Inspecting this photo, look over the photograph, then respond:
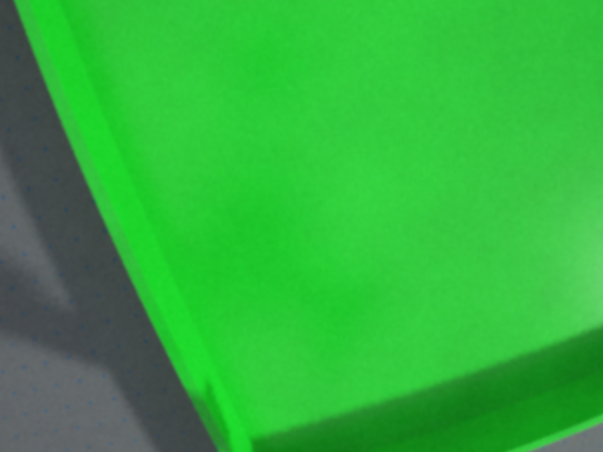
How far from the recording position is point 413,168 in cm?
13.4

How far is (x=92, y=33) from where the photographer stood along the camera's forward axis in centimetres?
11.9

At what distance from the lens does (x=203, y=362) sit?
0.139 m

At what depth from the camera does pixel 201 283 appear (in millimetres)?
140

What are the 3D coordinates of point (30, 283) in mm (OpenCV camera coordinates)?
(-78, 15, 140)

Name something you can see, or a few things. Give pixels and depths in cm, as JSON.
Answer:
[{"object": "tray", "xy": [456, 148], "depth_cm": 13.3}]

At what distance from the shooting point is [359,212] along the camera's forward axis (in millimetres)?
137

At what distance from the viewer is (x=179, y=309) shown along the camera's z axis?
13.5 cm

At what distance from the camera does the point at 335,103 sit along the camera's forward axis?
0.128m

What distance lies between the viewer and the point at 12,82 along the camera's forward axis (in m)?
0.123

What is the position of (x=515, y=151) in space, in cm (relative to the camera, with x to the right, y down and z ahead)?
(5.7, -2.1, 13.4)
